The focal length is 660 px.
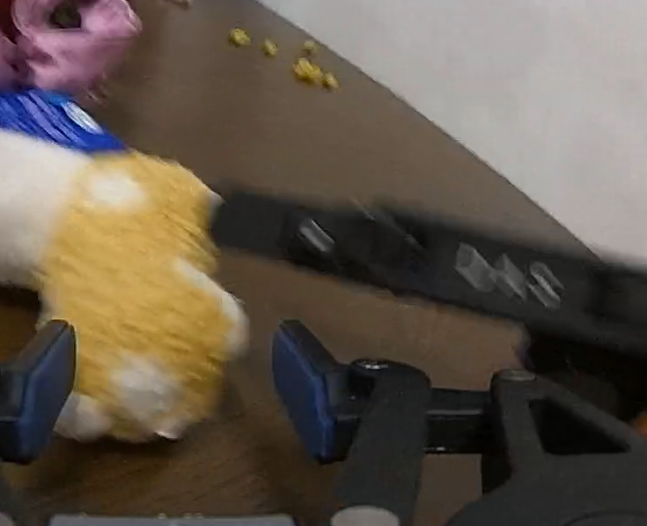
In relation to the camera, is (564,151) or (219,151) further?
(564,151)

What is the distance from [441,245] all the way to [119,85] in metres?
0.32

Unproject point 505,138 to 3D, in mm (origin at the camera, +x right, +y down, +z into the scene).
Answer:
(210, -133, 718)

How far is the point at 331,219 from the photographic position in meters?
0.16

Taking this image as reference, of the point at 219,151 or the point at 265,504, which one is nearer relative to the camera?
the point at 265,504

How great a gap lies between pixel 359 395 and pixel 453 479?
0.558ft

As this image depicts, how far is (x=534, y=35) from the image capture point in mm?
677

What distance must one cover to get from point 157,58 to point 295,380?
0.41m

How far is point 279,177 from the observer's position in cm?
41.2

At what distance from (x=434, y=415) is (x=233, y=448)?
128 mm

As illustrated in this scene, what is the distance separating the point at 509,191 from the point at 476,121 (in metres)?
0.11

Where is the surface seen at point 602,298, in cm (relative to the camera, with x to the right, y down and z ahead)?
(6.6, 1.0, 14.6)

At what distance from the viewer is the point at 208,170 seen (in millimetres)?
368

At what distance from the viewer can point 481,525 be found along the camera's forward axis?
0.216 ft

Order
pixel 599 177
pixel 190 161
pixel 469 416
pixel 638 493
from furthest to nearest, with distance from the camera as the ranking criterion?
pixel 599 177
pixel 190 161
pixel 469 416
pixel 638 493

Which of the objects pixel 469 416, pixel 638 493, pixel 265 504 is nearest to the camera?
pixel 638 493

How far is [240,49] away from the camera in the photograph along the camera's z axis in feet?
1.99

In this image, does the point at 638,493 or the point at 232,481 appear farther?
the point at 232,481

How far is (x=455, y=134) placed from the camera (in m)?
0.75

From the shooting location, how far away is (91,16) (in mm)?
299

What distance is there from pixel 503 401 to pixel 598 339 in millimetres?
63

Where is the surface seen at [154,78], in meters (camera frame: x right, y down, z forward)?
(-0.117, -0.129, 0.439)

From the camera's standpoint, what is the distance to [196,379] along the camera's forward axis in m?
0.18
